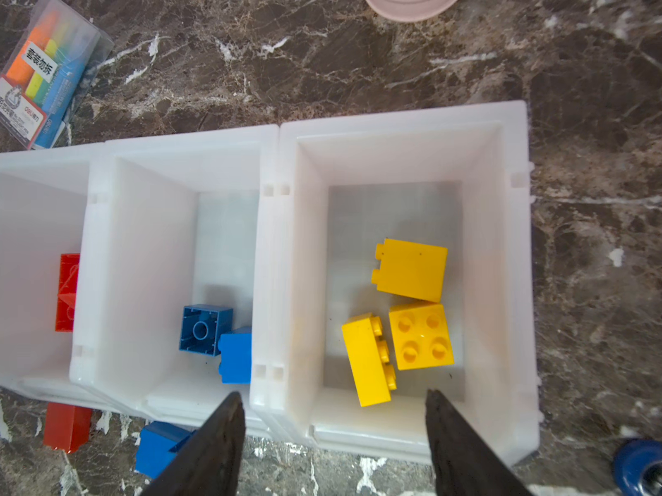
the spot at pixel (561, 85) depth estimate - 194 mm
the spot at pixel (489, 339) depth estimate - 142 mm
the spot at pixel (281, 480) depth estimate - 215 mm
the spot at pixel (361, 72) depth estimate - 229 mm
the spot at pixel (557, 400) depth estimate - 178 mm
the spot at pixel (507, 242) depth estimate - 123 mm
